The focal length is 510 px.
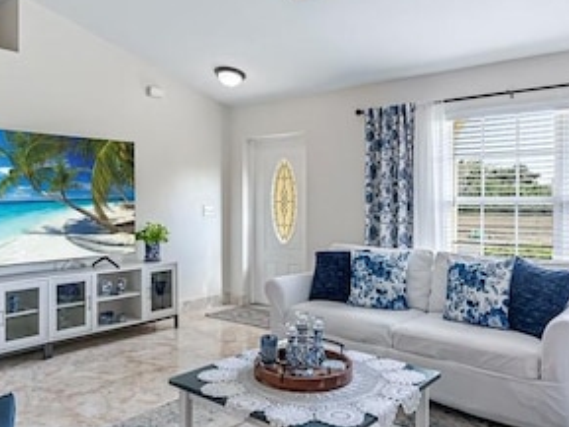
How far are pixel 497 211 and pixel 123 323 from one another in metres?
3.26

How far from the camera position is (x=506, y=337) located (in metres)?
2.97

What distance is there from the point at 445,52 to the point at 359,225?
5.70ft

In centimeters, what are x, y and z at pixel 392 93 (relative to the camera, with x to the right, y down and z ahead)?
(98, -110, 471)

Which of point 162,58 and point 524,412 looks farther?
point 162,58

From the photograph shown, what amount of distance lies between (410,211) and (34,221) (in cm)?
313

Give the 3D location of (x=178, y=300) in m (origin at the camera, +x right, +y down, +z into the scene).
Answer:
(-1.02, 0.82, 4.88)

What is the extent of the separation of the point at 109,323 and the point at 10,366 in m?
0.82

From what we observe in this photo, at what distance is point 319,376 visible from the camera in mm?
2106

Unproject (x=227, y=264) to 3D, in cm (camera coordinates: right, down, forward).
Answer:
(-68, 59, 596)

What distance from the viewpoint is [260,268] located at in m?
5.83

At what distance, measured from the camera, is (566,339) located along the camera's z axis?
2.65 m

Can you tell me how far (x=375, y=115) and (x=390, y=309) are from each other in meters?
1.89

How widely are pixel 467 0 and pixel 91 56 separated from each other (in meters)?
3.19

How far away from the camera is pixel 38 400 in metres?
3.11

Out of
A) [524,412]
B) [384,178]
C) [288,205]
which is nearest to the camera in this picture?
[524,412]

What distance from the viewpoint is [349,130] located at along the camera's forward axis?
16.3 ft

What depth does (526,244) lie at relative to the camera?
4.10m

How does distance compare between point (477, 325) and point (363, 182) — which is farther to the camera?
point (363, 182)

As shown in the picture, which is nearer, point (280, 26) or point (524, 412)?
point (524, 412)

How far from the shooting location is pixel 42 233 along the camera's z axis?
159 inches

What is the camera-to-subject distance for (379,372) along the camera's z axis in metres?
2.31

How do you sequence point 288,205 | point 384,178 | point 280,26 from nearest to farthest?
point 280,26 → point 384,178 → point 288,205
